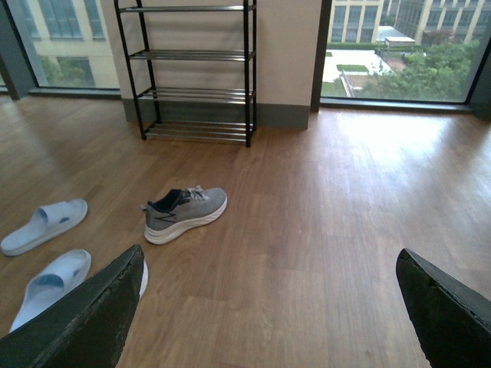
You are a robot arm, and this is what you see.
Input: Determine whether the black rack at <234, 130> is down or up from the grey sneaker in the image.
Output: up
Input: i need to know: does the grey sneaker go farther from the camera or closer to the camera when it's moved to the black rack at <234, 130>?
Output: farther
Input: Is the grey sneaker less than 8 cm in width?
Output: no
